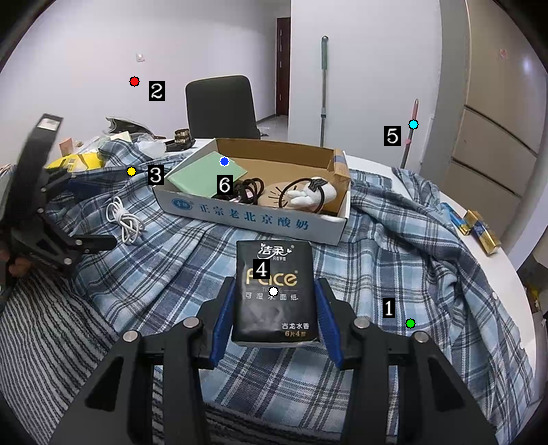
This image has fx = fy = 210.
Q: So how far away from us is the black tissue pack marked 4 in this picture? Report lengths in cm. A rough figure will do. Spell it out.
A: eleven centimetres
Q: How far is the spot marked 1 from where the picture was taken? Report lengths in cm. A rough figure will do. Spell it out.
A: fifteen centimetres
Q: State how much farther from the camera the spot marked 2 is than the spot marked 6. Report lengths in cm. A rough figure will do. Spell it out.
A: eighty-seven centimetres
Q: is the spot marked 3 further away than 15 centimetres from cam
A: yes
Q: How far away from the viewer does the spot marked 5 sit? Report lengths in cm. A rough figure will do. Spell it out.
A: seventy-six centimetres
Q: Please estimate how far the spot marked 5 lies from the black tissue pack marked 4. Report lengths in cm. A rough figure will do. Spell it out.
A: one hundred eight centimetres
